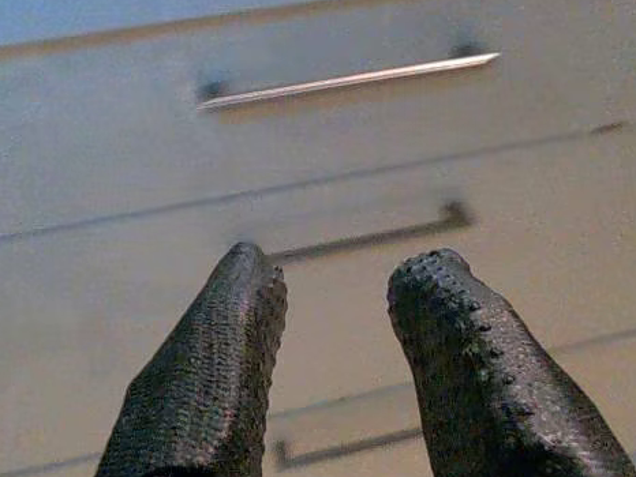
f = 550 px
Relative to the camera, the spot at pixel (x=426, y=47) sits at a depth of 34 cm.
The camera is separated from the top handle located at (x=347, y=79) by 34 cm.
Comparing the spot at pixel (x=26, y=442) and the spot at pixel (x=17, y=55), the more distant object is the spot at pixel (x=26, y=442).
